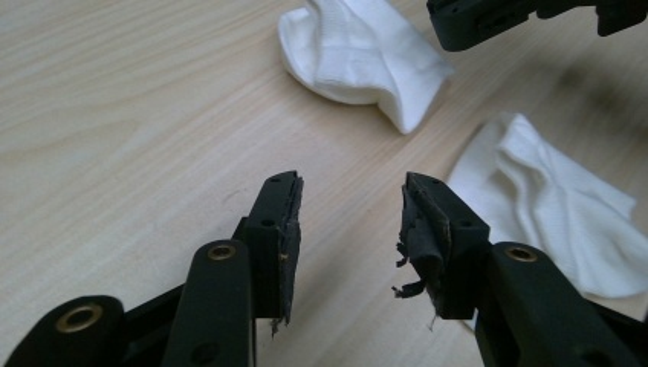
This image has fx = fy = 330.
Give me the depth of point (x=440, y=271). Point (x=440, y=271) sits about 3.0 in away.
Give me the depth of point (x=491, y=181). Point (x=491, y=181) sits about 6.8 in away.
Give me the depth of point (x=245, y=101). Point (x=245, y=101) sits about 6.8 in away.
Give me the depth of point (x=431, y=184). Point (x=431, y=184) sits about 3.7 in away.
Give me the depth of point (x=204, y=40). Point (x=204, y=40) sits about 7.4 in away.
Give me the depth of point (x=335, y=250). Point (x=335, y=250) sits about 5.6 in away.
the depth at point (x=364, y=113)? Estimated at 7.2 in.
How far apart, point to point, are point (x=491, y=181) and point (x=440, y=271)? Estimated: 4.6 in.
